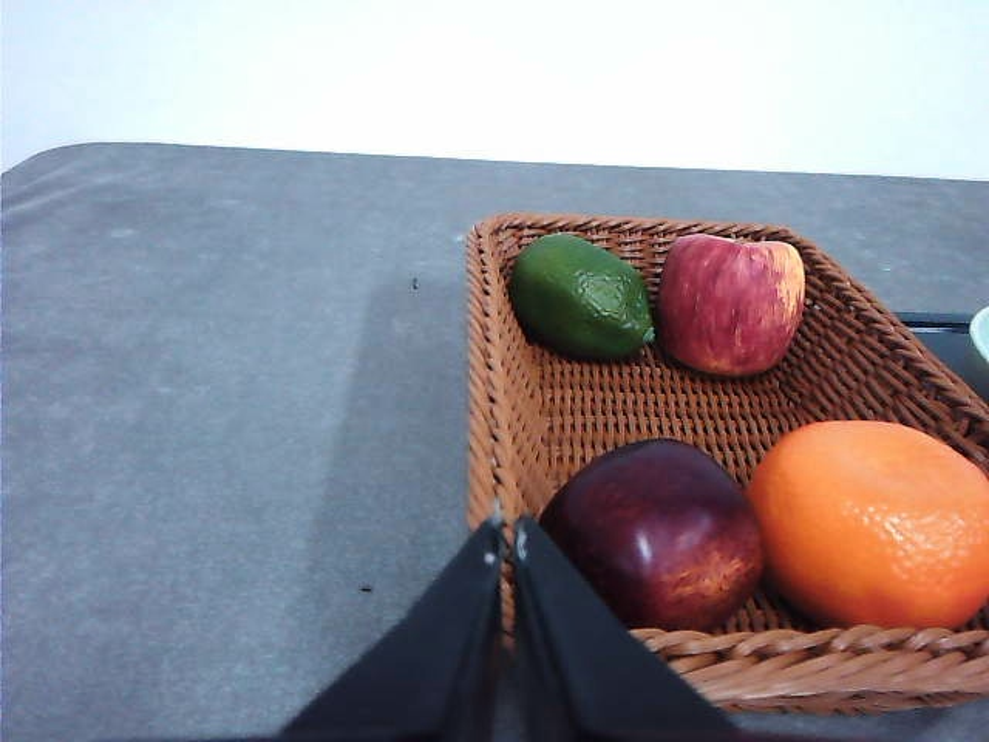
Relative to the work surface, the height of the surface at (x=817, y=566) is 5.1 cm.
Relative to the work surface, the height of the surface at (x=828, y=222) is 0.0 cm.
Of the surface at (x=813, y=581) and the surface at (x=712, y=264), the surface at (x=813, y=581) is lower.
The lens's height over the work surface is 21.0 cm.
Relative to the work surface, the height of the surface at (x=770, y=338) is 4.8 cm.
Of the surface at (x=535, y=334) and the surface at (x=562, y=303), the surface at (x=562, y=303) is higher.
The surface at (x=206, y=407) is 0.0 cm above the work surface.
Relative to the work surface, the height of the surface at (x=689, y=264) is 7.2 cm.
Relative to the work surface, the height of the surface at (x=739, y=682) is 6.4 cm.
